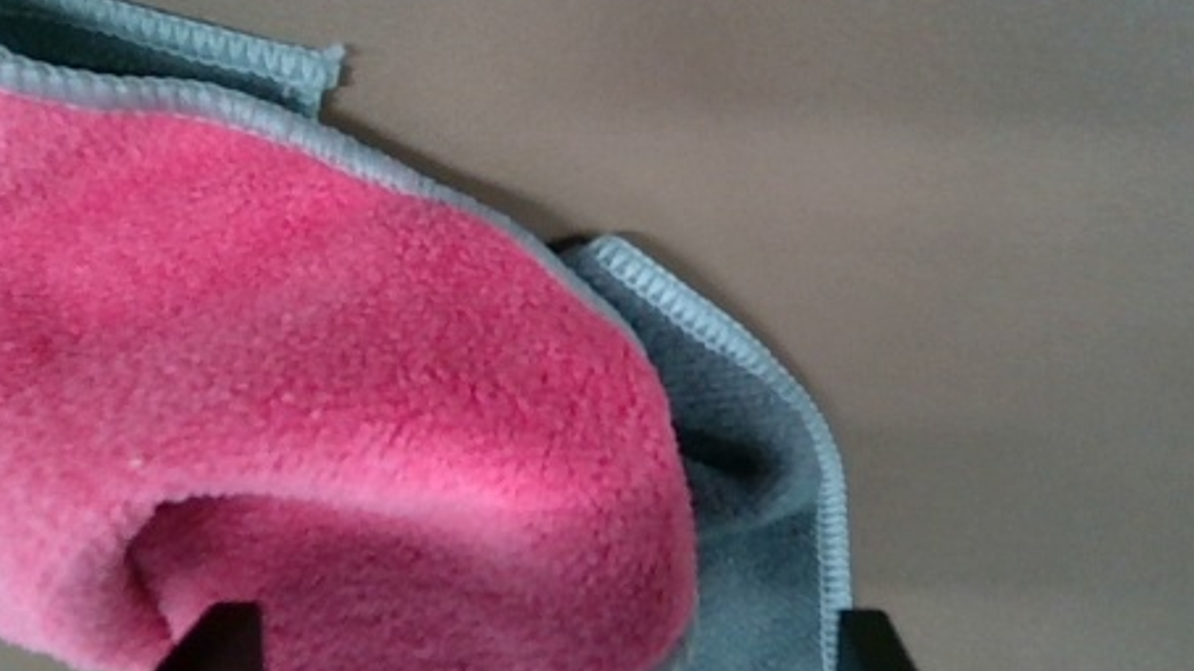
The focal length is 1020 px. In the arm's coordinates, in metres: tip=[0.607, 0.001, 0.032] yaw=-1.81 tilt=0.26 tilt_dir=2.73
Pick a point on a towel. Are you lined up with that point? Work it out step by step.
Towel: pixel (280, 440)
Where the gripper would land: (560, 632)
Offset right in the image ≈ -0.031 m
Offset up in the image ≈ 0.048 m
Image right, in the arm's axes = (cos(yaw), sin(yaw)) = (cos(-1.81), sin(-1.81)) = (-0.237, -0.972)
Image up, in the arm's axes = (-sin(yaw), cos(yaw)) = (0.972, -0.237)
Move = offset right * image right + offset up * image up = -0.031 * (-0.237, -0.972) + 0.048 * (0.972, -0.237) = (0.054, 0.019) m
New position = tip + move = (0.607, 0.001) + (0.054, 0.019) = (0.661, 0.020) m
Distance to move = sqrt(0.054^2 + 0.019^2) = 0.057 m
Lined up (within 0.02 m)? 0.057 >= 0.02, so no
